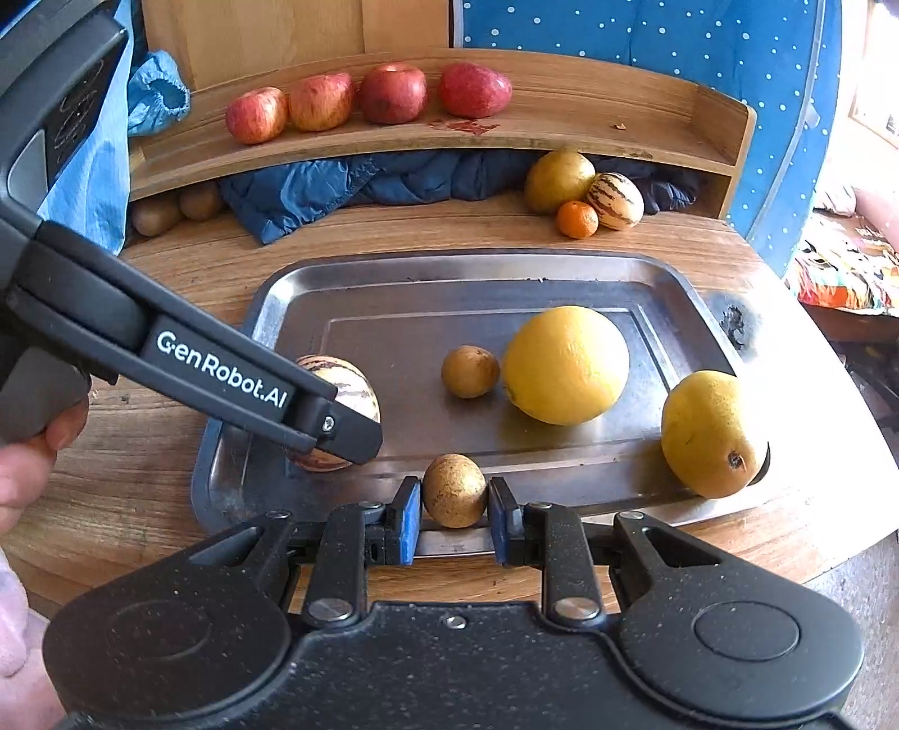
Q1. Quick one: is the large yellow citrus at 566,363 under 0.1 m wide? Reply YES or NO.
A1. YES.

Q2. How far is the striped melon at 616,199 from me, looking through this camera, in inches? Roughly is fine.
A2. 12 in.

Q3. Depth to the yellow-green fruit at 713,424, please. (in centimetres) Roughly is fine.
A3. 15 cm.

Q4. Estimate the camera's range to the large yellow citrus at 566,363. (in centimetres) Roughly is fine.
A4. 18 cm.

